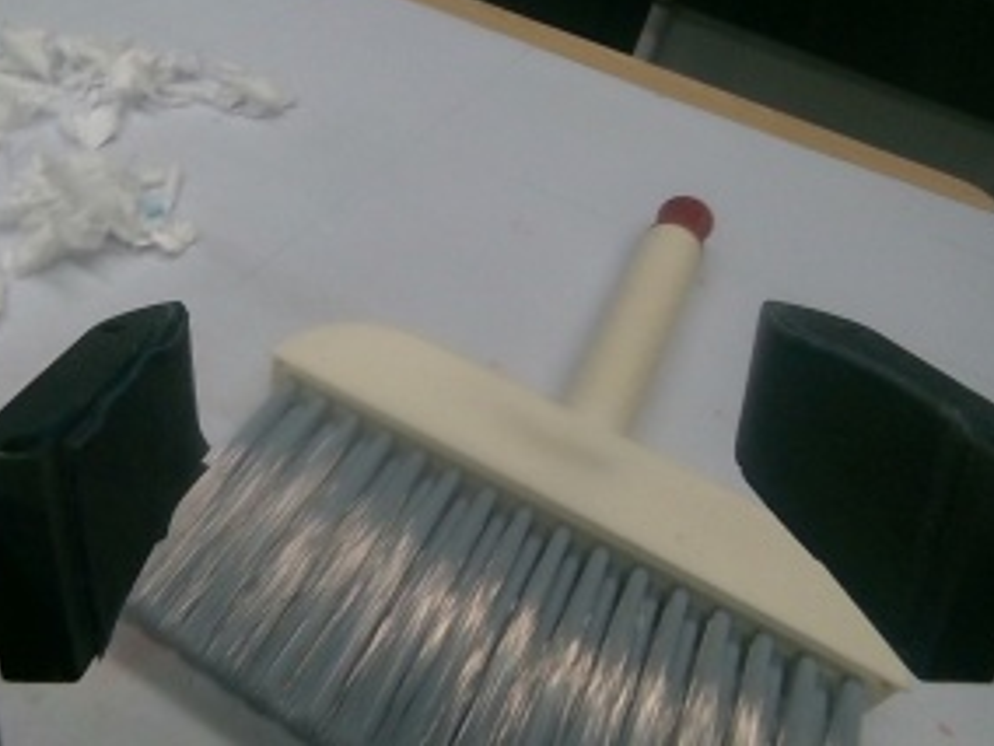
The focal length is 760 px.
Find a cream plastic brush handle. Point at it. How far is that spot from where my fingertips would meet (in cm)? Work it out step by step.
Where the fingertips would meet: at (468, 369), depth ≈ 11.2 cm
Cream plastic brush handle: at (607, 394), depth ≈ 23.6 cm
Forward = object depth − fingertip depth = 23.6 − 11.2 = 12.4 cm
Right of the fingertips ≈ 5.3 cm
Down from the fingertips ≈ 1.5 cm
Distance = √(forward² + right² + down²) = √(12.4² + 5.3² + 1.5²) = 13.6 cm
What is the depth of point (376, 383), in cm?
20.0
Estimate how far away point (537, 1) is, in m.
1.74
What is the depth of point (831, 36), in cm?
143.5
